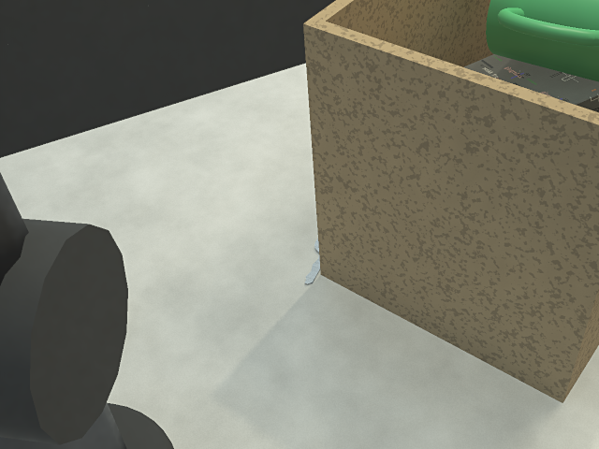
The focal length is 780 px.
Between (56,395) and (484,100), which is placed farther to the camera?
(484,100)

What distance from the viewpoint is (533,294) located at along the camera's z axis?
18.37 inches

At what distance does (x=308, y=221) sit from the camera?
651 millimetres

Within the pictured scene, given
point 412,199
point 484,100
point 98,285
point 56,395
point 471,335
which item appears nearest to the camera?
point 56,395

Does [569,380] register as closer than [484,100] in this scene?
No

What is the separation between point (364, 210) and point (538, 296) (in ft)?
0.416

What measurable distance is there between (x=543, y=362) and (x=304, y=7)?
31.63 inches

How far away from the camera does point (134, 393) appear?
21.24 inches

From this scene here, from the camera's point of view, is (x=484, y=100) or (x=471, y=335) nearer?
(x=484, y=100)

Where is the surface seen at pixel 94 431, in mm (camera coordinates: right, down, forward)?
(-103, 104, 388)

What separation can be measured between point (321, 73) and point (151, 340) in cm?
23.9

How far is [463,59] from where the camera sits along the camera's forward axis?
638 mm

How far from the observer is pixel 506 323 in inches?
19.64

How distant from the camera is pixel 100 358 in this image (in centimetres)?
35.2

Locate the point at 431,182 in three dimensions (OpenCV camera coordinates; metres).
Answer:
(0.079, -0.025, 0.465)

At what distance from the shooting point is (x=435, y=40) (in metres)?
0.582

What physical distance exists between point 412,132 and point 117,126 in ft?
1.316

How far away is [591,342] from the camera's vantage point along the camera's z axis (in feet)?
1.661

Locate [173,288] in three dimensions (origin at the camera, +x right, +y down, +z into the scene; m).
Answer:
(-0.099, 0.050, 0.607)

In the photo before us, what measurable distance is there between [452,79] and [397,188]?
0.098 metres

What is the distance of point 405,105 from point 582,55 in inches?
6.13

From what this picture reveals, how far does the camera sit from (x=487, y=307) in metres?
0.502

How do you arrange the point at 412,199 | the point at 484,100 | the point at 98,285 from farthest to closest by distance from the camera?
the point at 412,199 > the point at 484,100 > the point at 98,285
